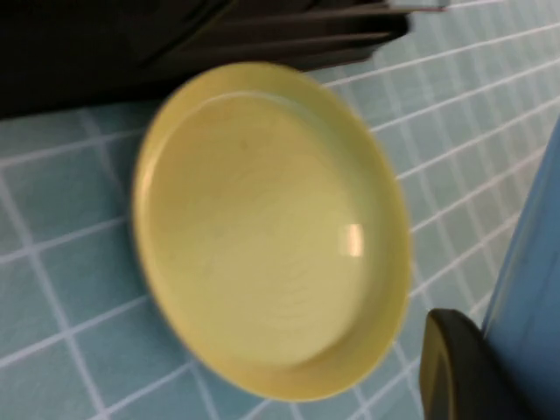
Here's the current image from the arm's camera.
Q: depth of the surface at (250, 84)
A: 31.7 centimeters
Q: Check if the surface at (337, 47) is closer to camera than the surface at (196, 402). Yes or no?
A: No
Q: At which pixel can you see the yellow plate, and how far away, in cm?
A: (267, 227), 32.3 centimeters
